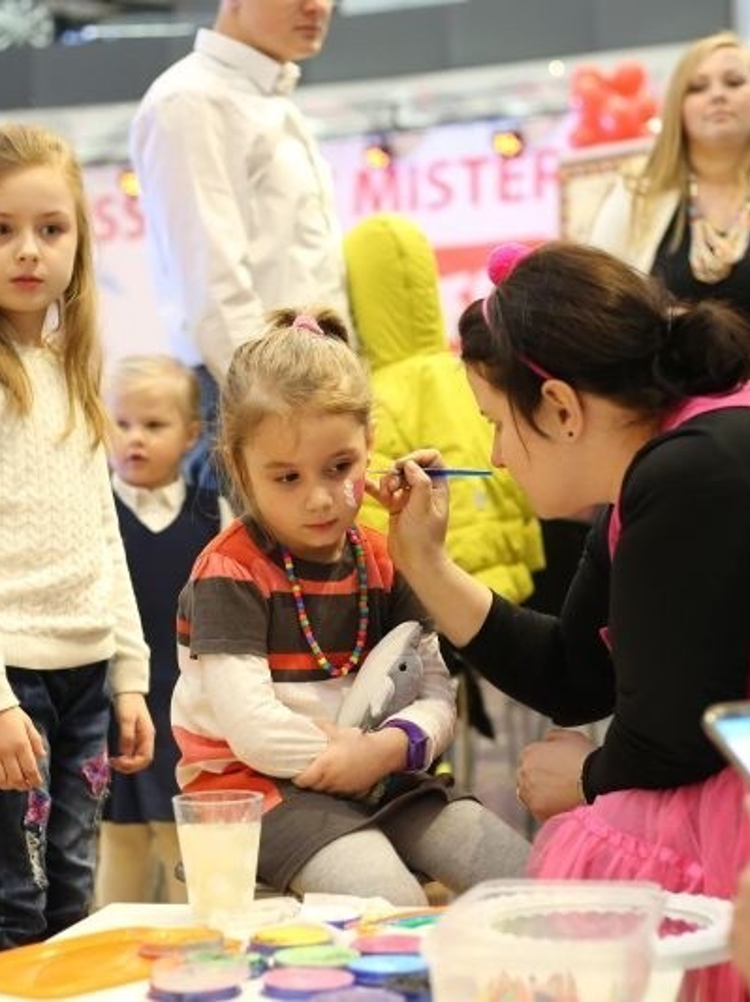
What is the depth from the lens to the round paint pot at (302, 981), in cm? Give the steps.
Edge pixels: (262, 983), (353, 983)
Physical span across the view ~ 7.3 cm
Span in the image = 353 - 262 = 91 px
Focal length ~ 1760 px
Depth = focal length * physical span / span in the image = 1760 * 7.3 / 91 = 141.2 cm
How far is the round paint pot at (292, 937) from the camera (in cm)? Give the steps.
Edge pixels: (250, 940), (332, 931)
Physical span across the view ~ 7.5 cm
Span in the image = sqrt((332 - 250)**2 + (940 - 931)**2) = 82 px
Depth = focal length * physical span / span in the image = 1760 * 7.5 / 82 = 161.0 cm
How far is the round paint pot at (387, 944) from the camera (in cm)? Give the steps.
Edge pixels: (352, 944), (421, 943)
Physical span across the view ~ 6.0 cm
Span in the image = sqrt((421 - 352)**2 + (944 - 943)**2) = 69 px
Depth = focal length * physical span / span in the image = 1760 * 6.0 / 69 = 153.0 cm
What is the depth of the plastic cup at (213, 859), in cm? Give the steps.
Edge pixels: (218, 791), (218, 927)
Physical span across the view ~ 13.0 cm
Span in the image = 927 - 791 = 136 px
Depth = focal length * physical span / span in the image = 1760 * 13.0 / 136 = 168.2 cm
